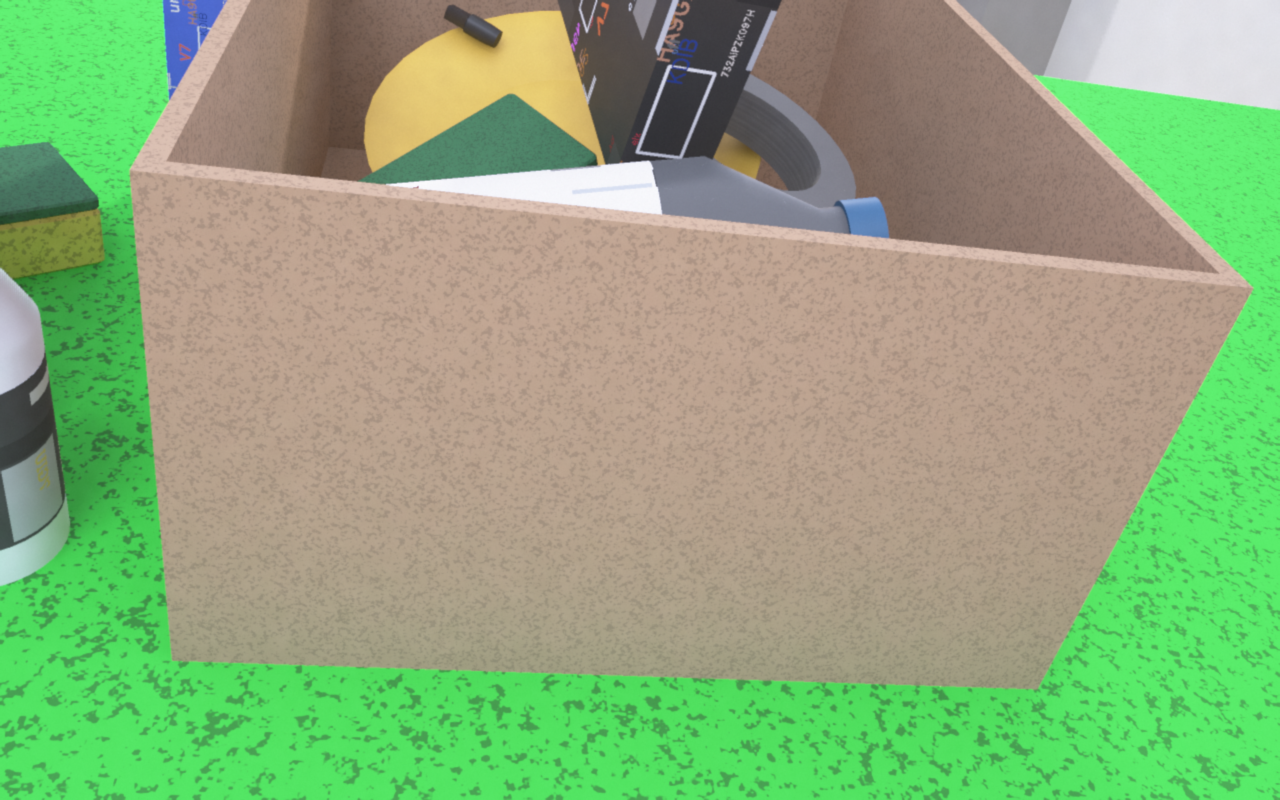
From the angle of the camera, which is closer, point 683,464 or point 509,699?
point 683,464

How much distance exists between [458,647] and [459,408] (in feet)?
0.318

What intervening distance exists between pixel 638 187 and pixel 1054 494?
165 mm

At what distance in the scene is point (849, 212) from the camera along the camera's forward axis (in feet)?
1.319

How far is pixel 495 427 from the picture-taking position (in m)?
0.332

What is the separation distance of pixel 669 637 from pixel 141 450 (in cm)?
21.9

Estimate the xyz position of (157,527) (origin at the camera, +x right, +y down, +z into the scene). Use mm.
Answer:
(-173, 46, 419)

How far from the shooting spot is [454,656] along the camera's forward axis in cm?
38.5

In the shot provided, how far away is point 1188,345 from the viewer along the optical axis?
1.117ft

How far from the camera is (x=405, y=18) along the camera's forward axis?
0.649m

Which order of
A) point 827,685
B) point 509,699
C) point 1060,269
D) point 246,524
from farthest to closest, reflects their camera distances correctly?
point 827,685
point 509,699
point 246,524
point 1060,269

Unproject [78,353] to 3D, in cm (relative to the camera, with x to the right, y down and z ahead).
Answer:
(-23.7, -2.0, 49.3)

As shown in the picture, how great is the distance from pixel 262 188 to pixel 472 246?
0.052 m

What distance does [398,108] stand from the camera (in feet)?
1.883

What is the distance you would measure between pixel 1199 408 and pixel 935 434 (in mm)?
336

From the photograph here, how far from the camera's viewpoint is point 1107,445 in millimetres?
360

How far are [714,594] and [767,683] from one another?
0.160ft

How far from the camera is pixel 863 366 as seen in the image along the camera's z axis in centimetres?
33.3

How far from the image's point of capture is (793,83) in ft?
2.281

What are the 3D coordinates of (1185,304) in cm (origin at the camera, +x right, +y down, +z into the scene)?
(15.5, -2.7, 33.2)

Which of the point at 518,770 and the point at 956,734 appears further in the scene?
the point at 956,734

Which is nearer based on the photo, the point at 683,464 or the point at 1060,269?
the point at 1060,269

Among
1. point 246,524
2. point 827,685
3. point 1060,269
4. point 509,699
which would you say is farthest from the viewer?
point 827,685
